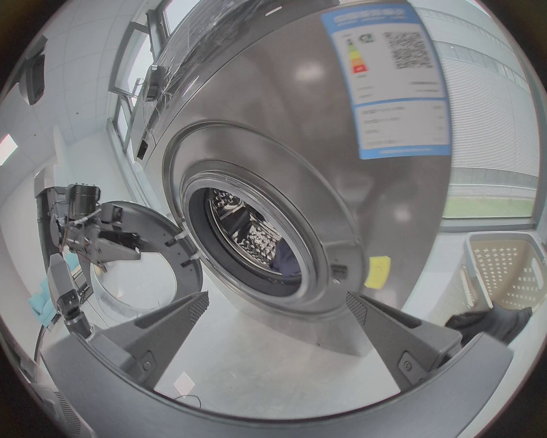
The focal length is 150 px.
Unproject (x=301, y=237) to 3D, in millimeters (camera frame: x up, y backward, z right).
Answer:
(-23, -175, 34)

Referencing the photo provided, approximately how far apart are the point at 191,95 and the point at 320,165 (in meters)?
0.16

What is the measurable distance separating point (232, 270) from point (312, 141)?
393 millimetres

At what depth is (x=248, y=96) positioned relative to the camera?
10.4cm

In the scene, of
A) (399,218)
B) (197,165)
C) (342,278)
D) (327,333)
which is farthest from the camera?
(327,333)

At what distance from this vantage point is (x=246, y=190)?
171 mm

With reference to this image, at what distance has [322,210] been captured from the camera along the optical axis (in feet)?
0.46

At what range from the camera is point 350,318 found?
0.21 meters

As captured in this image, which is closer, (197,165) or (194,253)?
(197,165)

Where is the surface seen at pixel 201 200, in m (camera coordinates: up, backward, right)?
(0.042, -0.324, -0.168)

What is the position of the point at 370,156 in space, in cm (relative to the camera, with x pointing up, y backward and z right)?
(4.3, -8.8, 6.8)

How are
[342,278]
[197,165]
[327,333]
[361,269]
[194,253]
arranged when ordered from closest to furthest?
[361,269]
[342,278]
[197,165]
[327,333]
[194,253]

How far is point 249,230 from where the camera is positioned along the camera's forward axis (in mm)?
639

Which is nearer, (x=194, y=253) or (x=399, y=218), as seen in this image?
(x=399, y=218)

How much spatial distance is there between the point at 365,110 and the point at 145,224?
1.514ft

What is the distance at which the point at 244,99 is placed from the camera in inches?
4.20

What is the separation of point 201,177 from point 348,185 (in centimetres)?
19.9

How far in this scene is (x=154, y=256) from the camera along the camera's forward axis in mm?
334

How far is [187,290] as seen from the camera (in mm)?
404

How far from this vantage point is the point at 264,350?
0.46 metres

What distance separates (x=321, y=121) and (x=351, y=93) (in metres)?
0.03

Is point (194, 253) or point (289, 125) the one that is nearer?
point (289, 125)

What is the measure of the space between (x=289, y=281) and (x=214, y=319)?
57.8 centimetres
